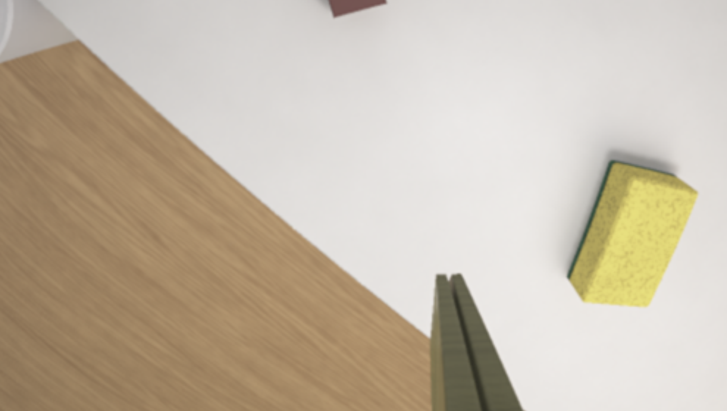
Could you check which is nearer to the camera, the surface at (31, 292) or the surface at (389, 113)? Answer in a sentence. The closer one is the surface at (389, 113).
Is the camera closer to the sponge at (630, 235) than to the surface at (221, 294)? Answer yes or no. Yes
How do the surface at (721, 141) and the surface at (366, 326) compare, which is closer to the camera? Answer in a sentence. The surface at (721, 141) is nearer.
